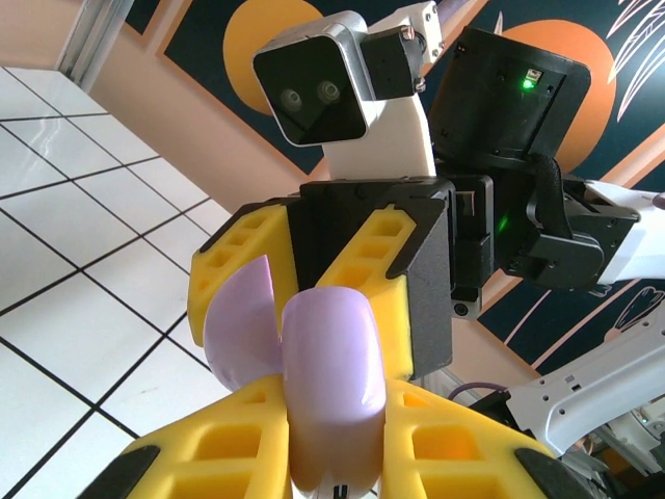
What's the distance from my viewpoint to the spot at pixel (649, 272)?
Answer: 281 millimetres
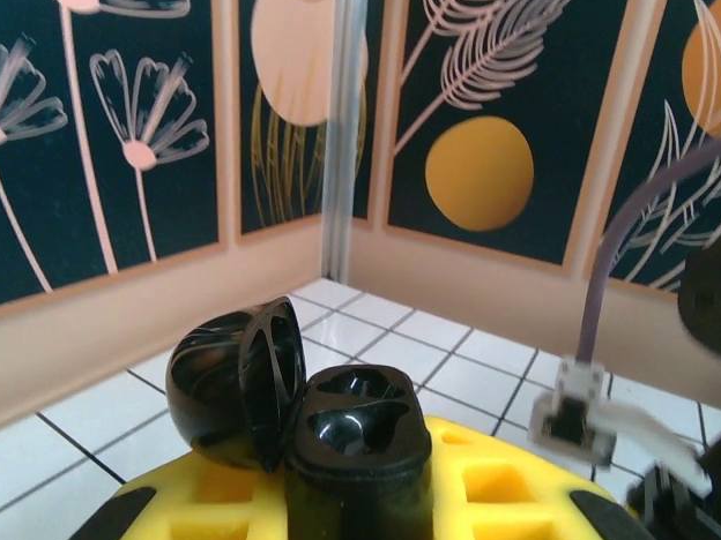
What's the distance from my viewpoint to the spot at pixel (313, 445)?
Answer: 63 millimetres
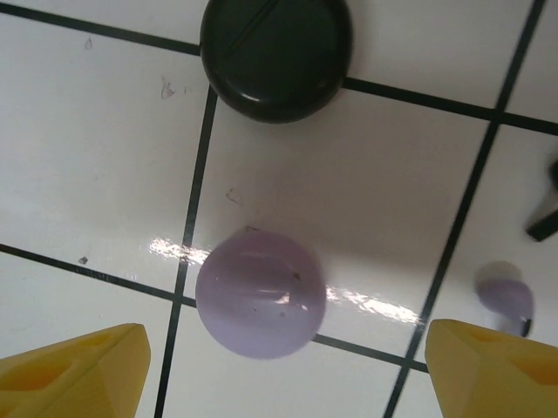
What's the distance from my viewpoint to the spot at pixel (241, 376)?
Answer: 152 millimetres
